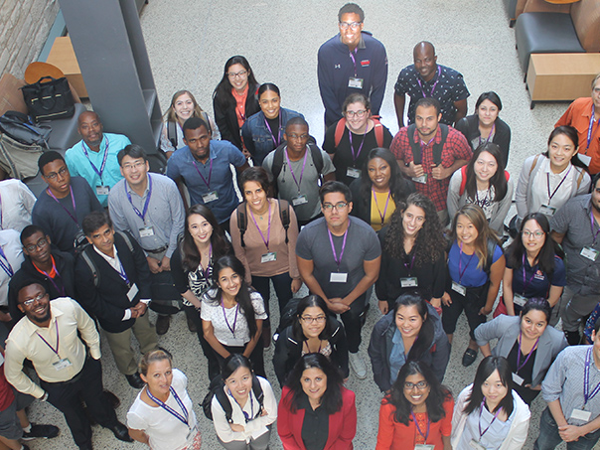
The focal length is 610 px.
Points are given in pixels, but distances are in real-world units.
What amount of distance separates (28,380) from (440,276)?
8.97 feet

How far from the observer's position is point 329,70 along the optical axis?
574 centimetres

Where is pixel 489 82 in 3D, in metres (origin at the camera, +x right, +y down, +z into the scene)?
(2.33, -1.75, 7.49)

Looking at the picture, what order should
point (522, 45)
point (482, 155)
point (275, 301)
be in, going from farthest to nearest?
point (522, 45), point (275, 301), point (482, 155)

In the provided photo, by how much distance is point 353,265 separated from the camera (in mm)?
4086

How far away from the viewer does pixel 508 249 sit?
13.3ft

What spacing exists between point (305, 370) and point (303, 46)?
6223mm

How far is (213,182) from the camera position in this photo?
189 inches

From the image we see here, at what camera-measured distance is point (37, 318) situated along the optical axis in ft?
11.8

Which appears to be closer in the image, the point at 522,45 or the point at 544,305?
the point at 544,305

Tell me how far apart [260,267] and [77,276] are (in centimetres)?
124

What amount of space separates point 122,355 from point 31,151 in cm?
264

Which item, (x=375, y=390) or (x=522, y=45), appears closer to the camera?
(x=375, y=390)

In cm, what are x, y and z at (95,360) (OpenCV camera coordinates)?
(-138, 92, 412)

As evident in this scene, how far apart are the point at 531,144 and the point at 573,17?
2.12 metres

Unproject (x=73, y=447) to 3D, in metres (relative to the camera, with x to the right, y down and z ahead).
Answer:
(-1.65, 1.62, 4.42)

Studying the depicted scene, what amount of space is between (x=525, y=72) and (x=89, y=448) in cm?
625

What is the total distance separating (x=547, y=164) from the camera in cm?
449

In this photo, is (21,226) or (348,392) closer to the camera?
(348,392)

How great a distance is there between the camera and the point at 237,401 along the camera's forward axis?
3516 millimetres

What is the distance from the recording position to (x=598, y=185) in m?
3.95

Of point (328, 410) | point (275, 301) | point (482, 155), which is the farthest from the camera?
point (275, 301)

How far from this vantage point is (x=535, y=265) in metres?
3.98
